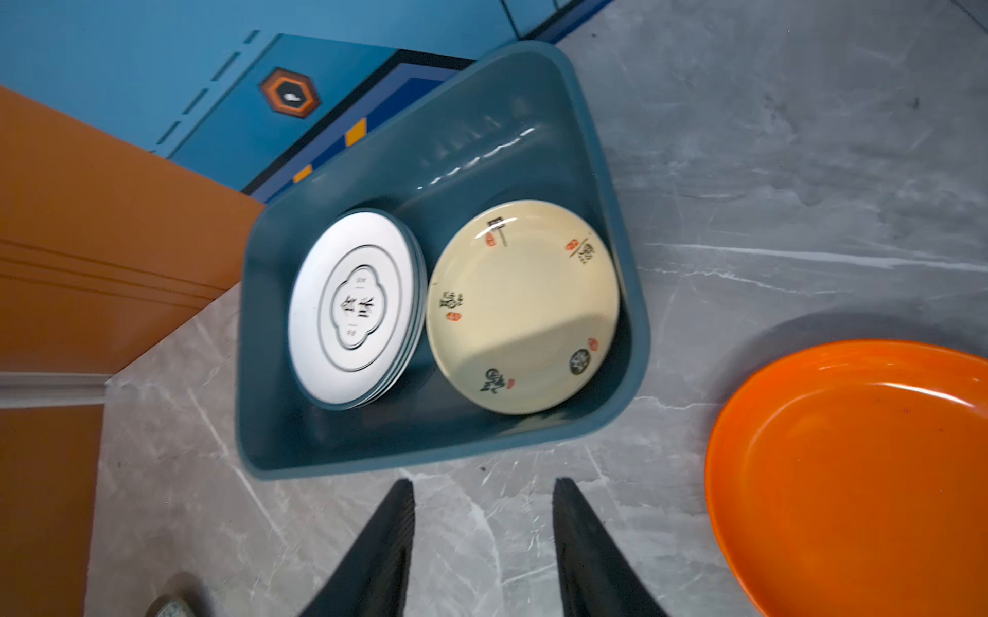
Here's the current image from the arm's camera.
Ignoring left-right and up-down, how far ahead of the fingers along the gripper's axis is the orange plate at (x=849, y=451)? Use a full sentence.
Along the tool axis, the orange plate at (x=849, y=451) sits beyond the tool tip by 60 mm.
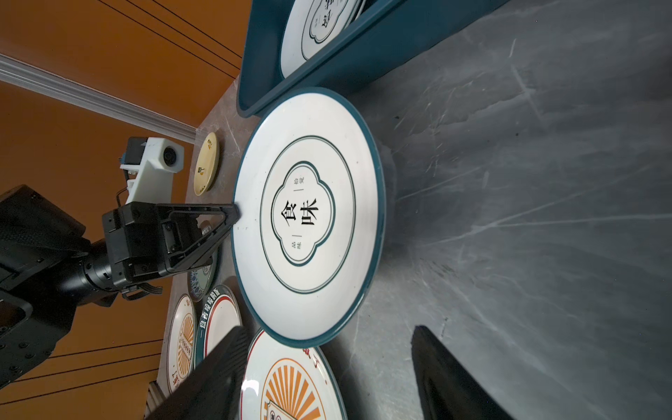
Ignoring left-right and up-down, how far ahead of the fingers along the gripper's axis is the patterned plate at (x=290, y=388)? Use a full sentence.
Along the tool axis, the patterned plate at (x=290, y=388) sits beyond the tool tip by 77 mm.
